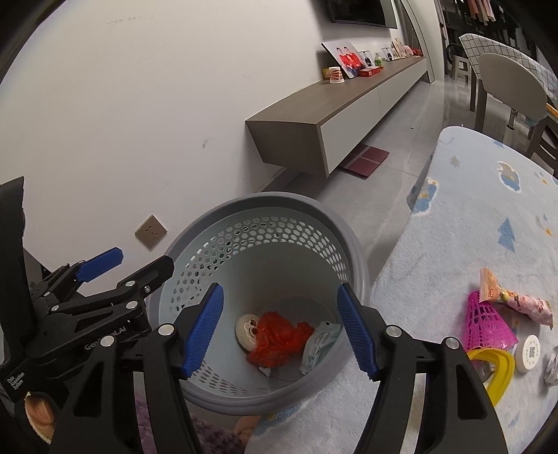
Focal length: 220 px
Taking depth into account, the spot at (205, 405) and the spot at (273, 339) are 230 millimetres apart.
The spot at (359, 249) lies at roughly 193 millimetres from the camera.
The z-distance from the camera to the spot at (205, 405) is 137 millimetres.
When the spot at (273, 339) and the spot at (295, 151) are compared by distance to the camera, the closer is the spot at (273, 339).
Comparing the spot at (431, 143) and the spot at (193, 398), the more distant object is the spot at (431, 143).
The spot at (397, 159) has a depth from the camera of 925 millimetres.
